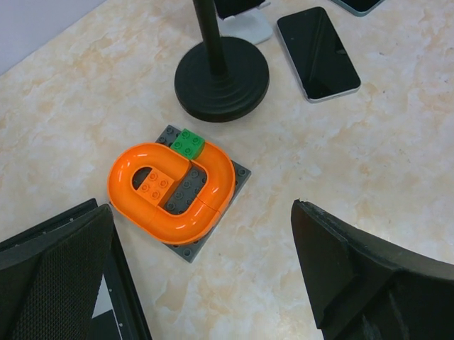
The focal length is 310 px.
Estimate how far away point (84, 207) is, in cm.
35.2
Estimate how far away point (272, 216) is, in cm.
35.2
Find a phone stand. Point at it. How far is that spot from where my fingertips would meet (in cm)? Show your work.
Where the fingertips would meet: at (205, 209), depth ≈ 14.9 cm
Phone stand: at (222, 72), depth ≈ 34.2 cm
Ahead = object depth - fingertip depth = 34.2 - 14.9 = 19.3 cm
Right of the fingertips ≈ 1.9 cm
Down from the fingertips ≈ -12.8 cm
Straight-line distance = √(ahead² + right² + down²) = √(19.3² + 1.9² + (-12.8)²) = 23.2 cm
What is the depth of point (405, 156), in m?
0.351
